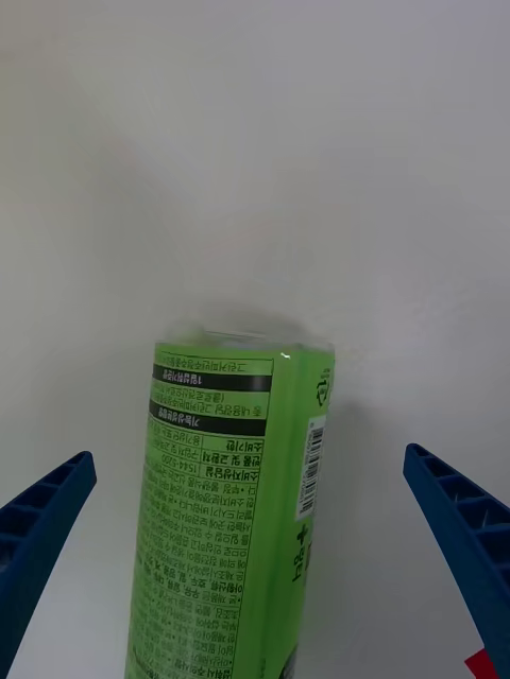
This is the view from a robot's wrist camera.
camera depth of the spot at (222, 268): 0.176 metres
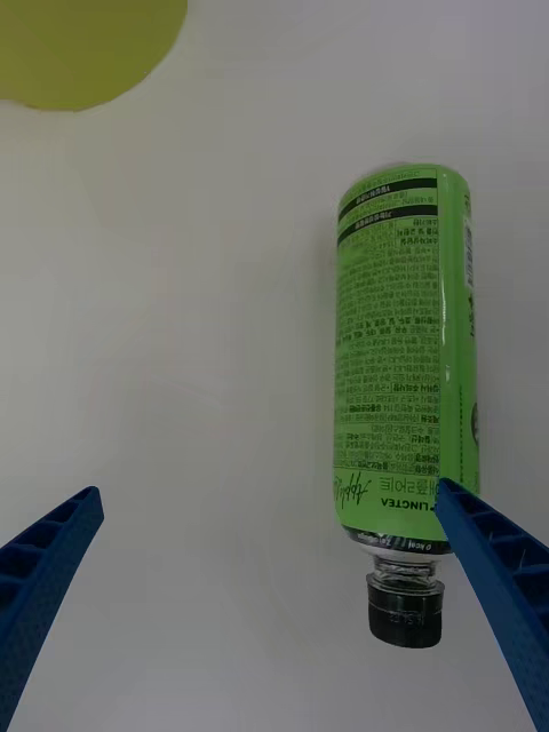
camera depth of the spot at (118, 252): 0.276 metres
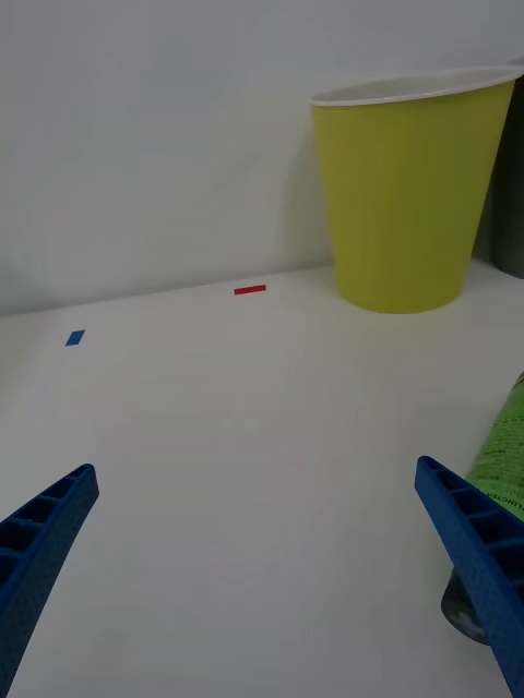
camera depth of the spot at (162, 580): 0.281 metres
